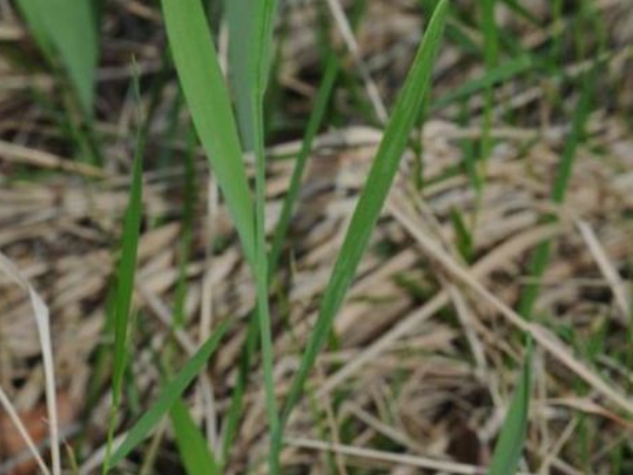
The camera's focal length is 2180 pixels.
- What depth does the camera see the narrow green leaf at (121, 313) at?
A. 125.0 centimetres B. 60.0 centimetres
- B.
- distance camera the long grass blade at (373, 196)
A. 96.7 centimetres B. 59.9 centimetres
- B.
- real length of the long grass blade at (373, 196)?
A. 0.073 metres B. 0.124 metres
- B.
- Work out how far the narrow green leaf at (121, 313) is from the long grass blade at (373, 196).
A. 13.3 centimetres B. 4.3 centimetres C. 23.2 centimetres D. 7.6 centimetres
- D.
